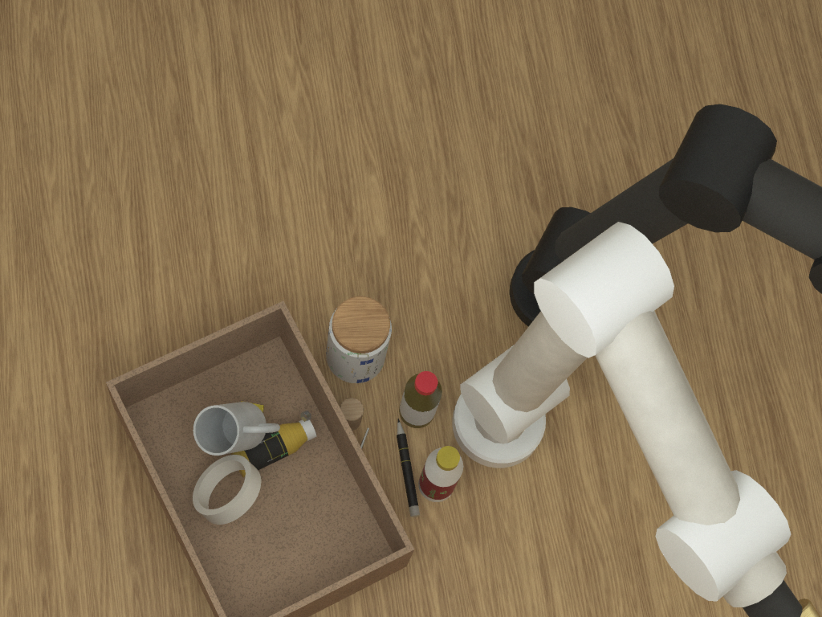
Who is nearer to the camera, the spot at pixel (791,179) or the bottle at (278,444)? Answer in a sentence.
The spot at pixel (791,179) is closer to the camera.
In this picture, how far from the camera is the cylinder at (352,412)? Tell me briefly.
About 2.1 m.
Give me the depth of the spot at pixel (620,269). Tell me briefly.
Somewhere near 1.6 m.
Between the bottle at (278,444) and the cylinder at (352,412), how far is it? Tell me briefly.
~0.1 m
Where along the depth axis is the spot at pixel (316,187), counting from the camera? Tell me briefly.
Close to 2.3 m.
